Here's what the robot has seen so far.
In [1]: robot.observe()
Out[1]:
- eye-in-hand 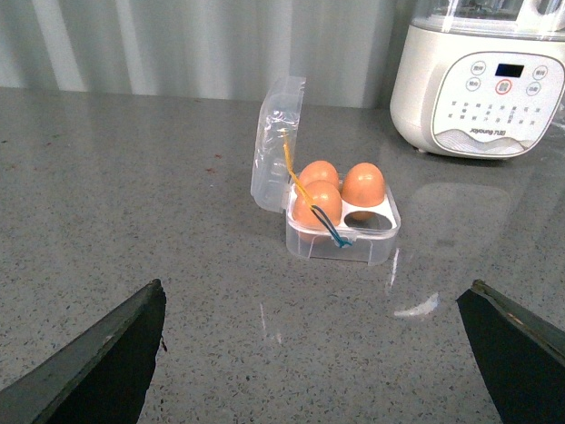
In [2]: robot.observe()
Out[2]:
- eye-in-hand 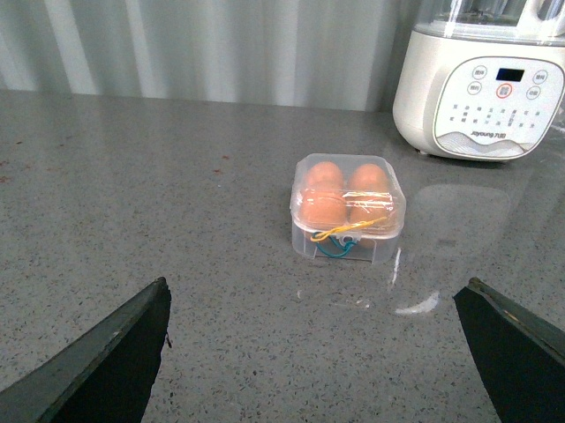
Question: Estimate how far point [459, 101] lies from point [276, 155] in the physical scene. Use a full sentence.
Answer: The 3D distance between point [276, 155] and point [459, 101] comes to 25.7 cm.

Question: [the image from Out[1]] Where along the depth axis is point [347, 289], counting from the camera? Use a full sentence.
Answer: Point [347, 289] has a depth from the camera of 29.4 cm.

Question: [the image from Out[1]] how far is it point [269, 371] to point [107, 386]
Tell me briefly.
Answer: Straight-line distance, point [269, 371] to point [107, 386]: 17.1 cm.

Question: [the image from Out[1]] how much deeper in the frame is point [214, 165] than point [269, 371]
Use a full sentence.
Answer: Compared with point [269, 371], point [214, 165] is farther from the lens by 25.4 cm.

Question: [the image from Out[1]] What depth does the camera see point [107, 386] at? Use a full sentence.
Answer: From the lens, point [107, 386] is about 7.1 cm away.

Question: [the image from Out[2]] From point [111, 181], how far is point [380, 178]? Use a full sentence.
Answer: The actual distance between point [111, 181] and point [380, 178] is close to 32.0 cm.

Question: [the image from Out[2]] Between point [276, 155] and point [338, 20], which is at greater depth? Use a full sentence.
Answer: For point [276, 155] versus point [338, 20], the deeper object is point [338, 20].

